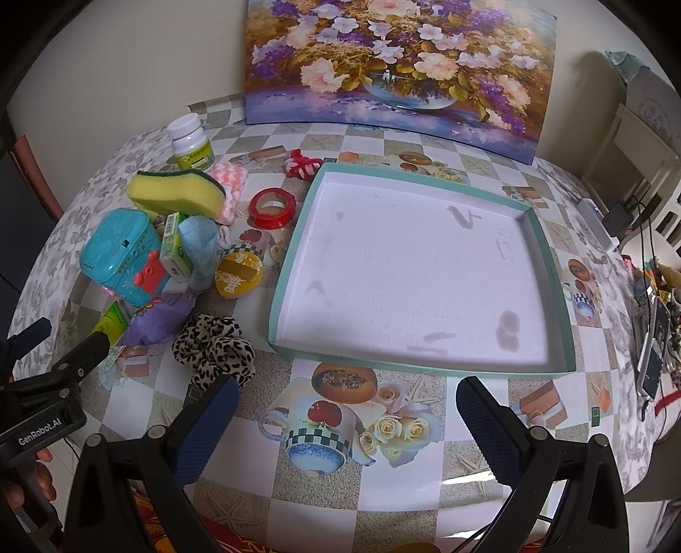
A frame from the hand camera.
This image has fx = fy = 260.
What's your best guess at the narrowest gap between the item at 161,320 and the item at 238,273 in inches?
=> 0.9 inches.
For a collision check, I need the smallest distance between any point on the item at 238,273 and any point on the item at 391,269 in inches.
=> 0.9 inches.
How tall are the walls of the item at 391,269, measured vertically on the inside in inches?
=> 0.9 inches.
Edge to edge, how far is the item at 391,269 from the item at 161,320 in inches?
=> 2.8 inches.
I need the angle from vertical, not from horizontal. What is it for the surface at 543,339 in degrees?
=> 88 deg.
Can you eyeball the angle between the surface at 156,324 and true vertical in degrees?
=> 22 deg.
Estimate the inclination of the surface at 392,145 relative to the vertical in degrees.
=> 90 deg.
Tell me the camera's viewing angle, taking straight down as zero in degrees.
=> 32 deg.
